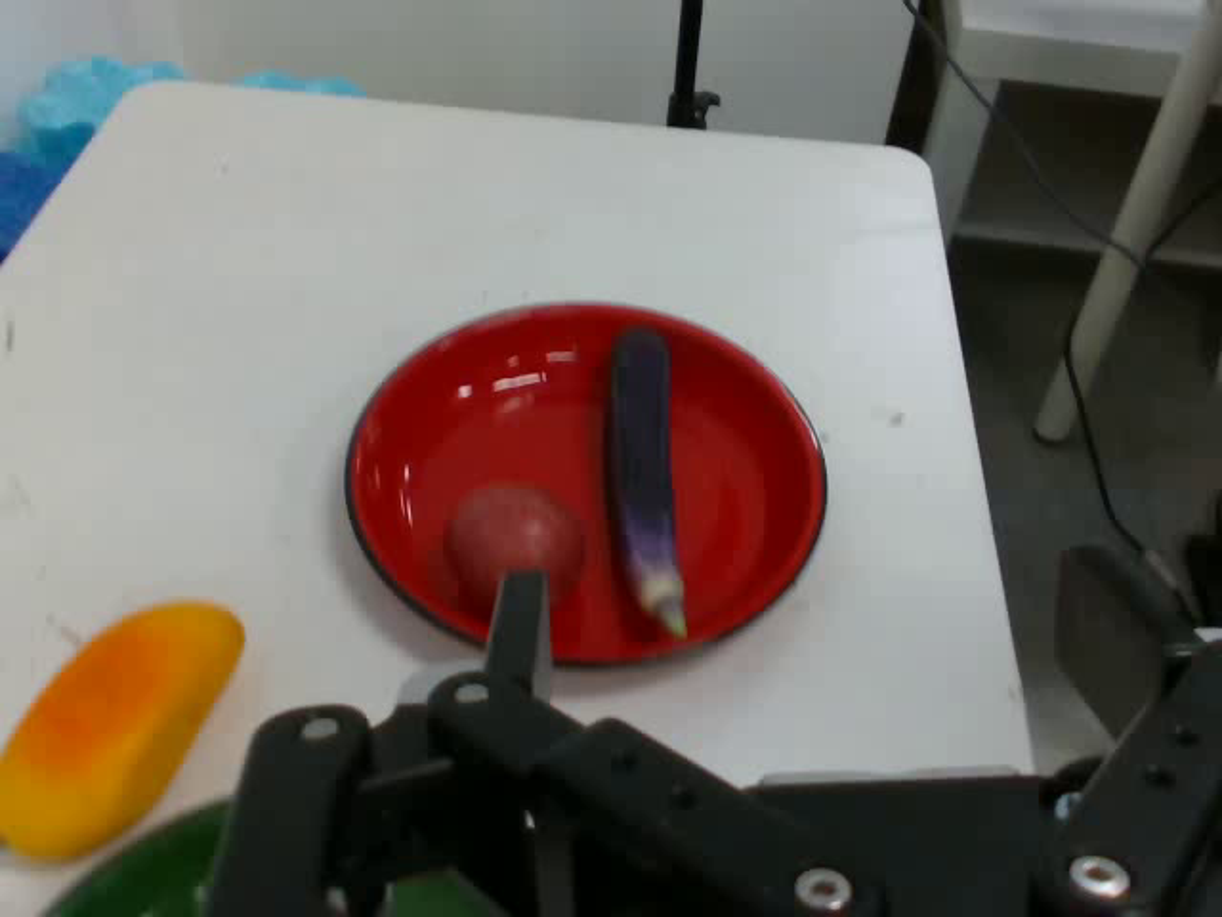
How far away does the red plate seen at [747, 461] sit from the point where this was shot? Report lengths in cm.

62.5

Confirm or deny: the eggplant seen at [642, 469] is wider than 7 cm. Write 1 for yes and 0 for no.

0

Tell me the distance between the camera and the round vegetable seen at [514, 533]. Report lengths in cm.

51.5

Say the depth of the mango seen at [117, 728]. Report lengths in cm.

45.7

